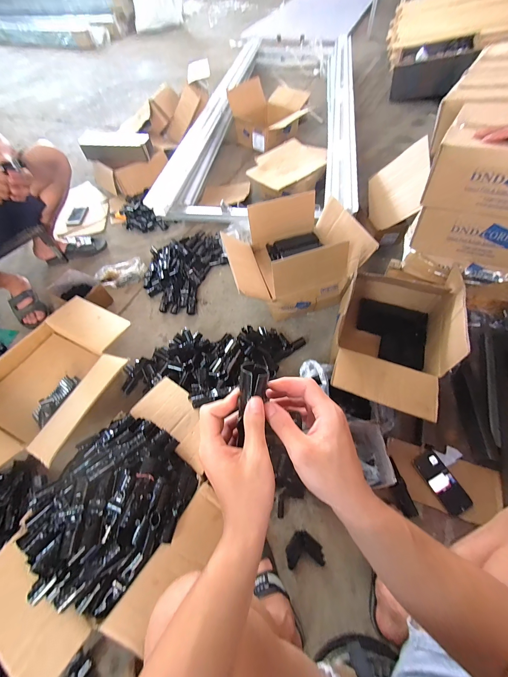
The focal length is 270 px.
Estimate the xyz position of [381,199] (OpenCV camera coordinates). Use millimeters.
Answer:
(554, -605, 1169)

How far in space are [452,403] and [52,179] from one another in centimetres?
166.5

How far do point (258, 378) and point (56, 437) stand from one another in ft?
2.14

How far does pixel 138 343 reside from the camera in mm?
1021

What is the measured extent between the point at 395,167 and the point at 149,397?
4.220ft

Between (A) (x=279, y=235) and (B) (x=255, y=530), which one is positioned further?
(A) (x=279, y=235)

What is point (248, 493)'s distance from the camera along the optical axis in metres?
0.26

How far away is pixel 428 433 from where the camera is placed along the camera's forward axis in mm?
742

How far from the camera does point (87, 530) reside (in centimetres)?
51.9

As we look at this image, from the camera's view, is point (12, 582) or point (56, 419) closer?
point (12, 582)

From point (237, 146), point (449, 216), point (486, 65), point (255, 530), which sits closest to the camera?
point (255, 530)

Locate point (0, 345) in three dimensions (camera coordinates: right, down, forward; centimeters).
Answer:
(-98.4, 2.6, 104.0)

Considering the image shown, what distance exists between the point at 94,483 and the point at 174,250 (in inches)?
36.05

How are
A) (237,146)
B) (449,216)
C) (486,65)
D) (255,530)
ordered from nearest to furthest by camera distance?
1. (255,530)
2. (449,216)
3. (486,65)
4. (237,146)

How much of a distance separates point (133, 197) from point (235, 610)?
1782mm

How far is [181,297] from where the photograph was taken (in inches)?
42.44

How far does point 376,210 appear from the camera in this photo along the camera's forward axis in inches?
47.23

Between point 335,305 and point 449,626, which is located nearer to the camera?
point 449,626

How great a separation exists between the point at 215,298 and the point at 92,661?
1028mm

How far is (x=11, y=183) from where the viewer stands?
2.578 ft

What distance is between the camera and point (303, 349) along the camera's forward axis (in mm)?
956

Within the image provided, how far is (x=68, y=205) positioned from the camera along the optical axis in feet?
4.88

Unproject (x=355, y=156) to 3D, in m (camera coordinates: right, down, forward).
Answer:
(0.474, -0.852, 1.251)
